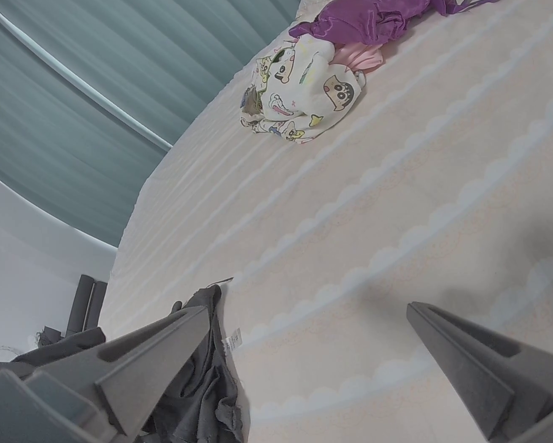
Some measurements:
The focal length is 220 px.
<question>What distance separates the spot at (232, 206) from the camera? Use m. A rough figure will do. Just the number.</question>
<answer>0.36</answer>
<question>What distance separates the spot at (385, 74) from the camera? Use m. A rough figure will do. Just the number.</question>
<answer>0.24</answer>
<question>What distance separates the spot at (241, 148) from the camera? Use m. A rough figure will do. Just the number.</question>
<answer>0.45</answer>
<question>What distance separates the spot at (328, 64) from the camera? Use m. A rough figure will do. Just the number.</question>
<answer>0.24</answer>
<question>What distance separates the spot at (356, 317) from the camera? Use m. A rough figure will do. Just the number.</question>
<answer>0.16</answer>
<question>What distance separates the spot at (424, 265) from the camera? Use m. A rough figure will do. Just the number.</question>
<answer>0.13</answer>
